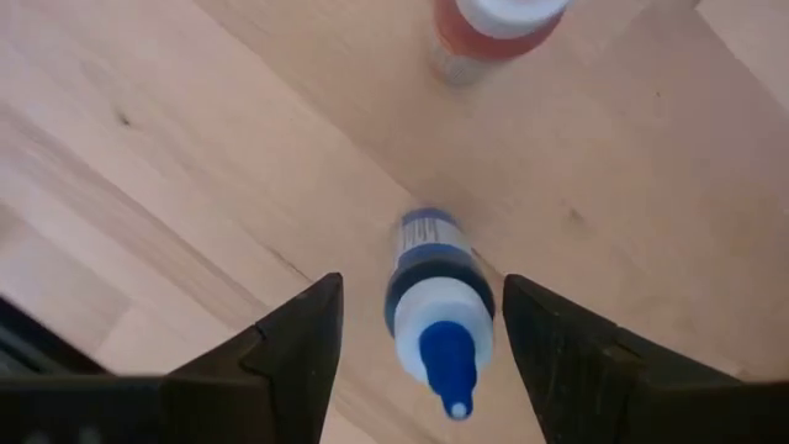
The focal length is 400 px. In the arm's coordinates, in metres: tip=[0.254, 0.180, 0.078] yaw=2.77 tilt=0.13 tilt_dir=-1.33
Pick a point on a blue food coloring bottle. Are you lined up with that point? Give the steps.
Blue food coloring bottle: pixel (437, 315)
Spot straight below the gripper: (431, 290)
Gap right in the image ≈ 0.000 m
Gap up in the image ≈ -0.001 m
Image right, in the arm's axes = (cos(yaw), sin(yaw)) = (cos(2.77), sin(2.77)) = (-0.932, 0.363)
Image up, in the arm's axes = (-sin(yaw), cos(yaw)) = (-0.363, -0.932)
Move = gap right * image right + gap up * image up = 0.000 * (-0.932, 0.363) + (-0.001) * (-0.363, -0.932) = (0.000, 0.001) m
New position = tip + move = (0.254, 0.180) + (0.000, 0.001) = (0.254, 0.181) m
Distance to move = sqrt(0.000^2 + 0.001^2) = 0.001 m
Lined up (within 0.02 m)? 0.001 < 0.02, so yes
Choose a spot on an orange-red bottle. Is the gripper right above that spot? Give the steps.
Orange-red bottle: pixel (494, 32)
Spot straight below the gripper: (431, 290)
Gap right in the image ≈ 0.013 m
Gap up in the image ≈ 0.065 m
Image right, in the arm's axes = (cos(yaw), sin(yaw)) = (cos(2.77), sin(2.77)) = (-0.932, 0.363)
Image up, in the arm's axes = (-sin(yaw), cos(yaw)) = (-0.363, -0.932)
Move = gap right * image right + gap up * image up = 0.013 * (-0.932, 0.363) + 0.065 * (-0.363, -0.932) = (-0.036, -0.056) m
New position = tip + move = (0.254, 0.180) + (-0.036, -0.056) = (0.218, 0.124) m
Distance to move = sqrt((-0.036)^2 + (-0.056)^2) = 0.067 m
Lined up (within 0.02 m)? 0.067 >= 0.02, so no
